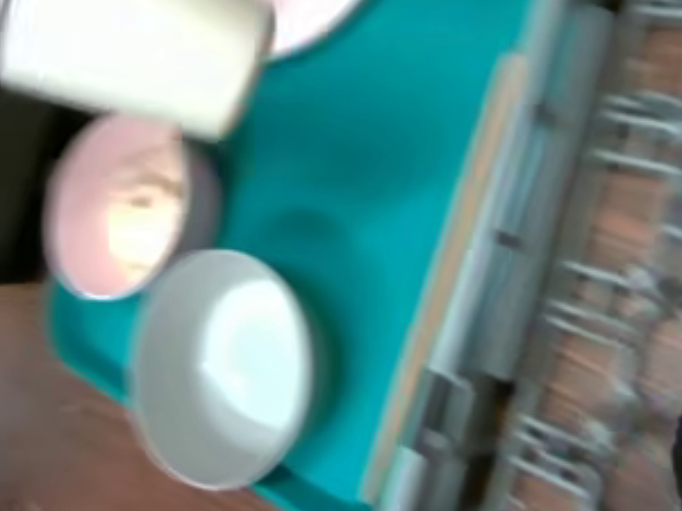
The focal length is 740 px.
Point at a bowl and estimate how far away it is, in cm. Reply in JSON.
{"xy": [223, 364], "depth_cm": 43.5}
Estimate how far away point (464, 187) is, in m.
0.382
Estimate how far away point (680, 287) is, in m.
0.308
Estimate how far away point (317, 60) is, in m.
0.460
